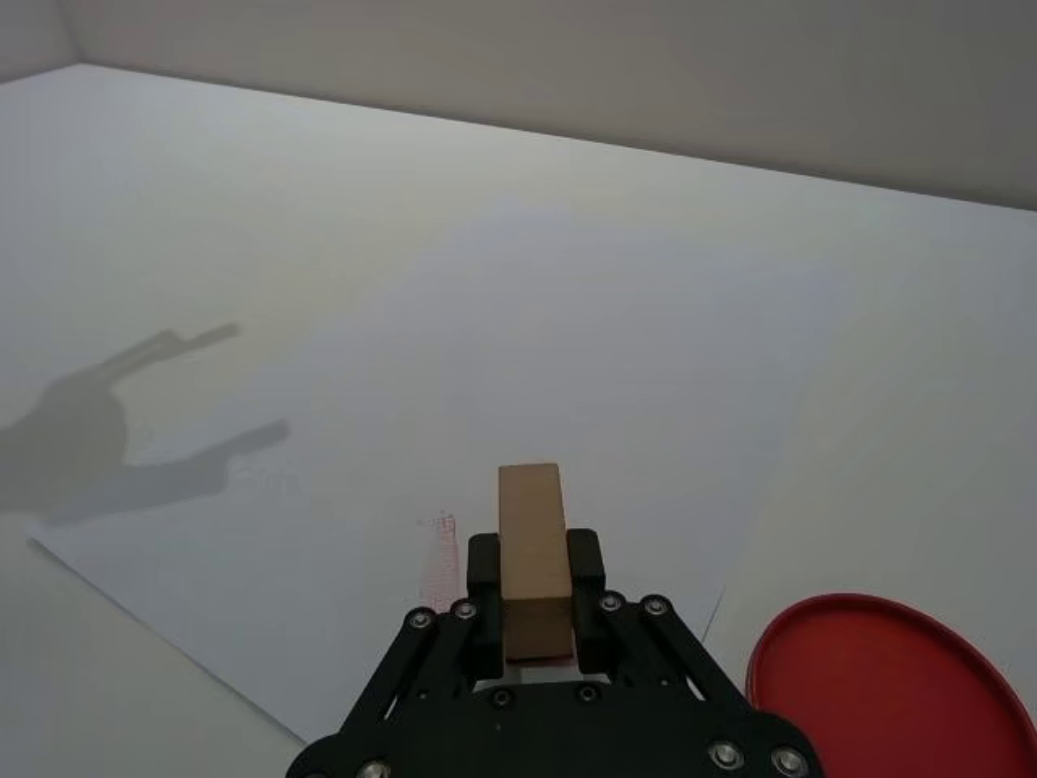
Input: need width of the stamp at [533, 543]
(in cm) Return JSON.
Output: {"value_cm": 1.8}
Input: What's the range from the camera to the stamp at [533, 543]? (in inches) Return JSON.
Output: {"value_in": 6.6}
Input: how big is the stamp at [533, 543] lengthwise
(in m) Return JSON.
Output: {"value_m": 0.054}
